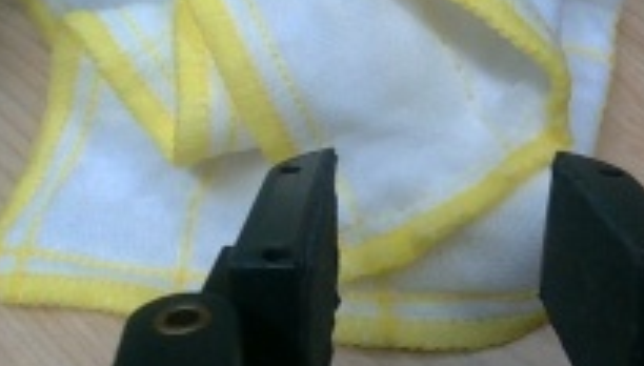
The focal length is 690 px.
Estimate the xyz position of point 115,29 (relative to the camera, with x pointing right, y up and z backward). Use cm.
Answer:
(-4.7, 3.5, -16.1)

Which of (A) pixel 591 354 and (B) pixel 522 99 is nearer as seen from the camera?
(A) pixel 591 354

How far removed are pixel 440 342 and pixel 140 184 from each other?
7.9 centimetres

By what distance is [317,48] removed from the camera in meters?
0.145

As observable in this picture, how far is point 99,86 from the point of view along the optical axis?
6.84 inches

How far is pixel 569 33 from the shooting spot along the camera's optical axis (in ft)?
0.560

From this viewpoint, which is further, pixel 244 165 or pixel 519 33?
pixel 244 165

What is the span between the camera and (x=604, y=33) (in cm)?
17.1

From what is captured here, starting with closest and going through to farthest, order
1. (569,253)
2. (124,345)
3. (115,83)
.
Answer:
(124,345) < (569,253) < (115,83)

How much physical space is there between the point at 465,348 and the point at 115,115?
0.100m

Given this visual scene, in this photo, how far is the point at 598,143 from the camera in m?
0.167

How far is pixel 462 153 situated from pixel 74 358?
0.307 ft

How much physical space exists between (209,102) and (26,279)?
5.7 cm

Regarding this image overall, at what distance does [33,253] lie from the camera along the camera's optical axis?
0.517ft

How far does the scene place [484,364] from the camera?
0.458 feet

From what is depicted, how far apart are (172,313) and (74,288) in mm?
90

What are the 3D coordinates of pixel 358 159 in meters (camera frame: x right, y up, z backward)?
(0.008, 0.005, -0.151)

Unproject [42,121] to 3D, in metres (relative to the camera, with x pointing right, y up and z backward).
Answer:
(-0.070, 0.016, -0.178)

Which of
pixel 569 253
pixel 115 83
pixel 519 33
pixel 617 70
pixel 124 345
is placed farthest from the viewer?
pixel 617 70

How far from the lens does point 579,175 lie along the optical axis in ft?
0.296

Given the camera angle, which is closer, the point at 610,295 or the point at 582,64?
the point at 610,295

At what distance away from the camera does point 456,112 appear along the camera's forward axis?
152mm

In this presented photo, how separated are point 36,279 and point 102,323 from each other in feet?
0.058
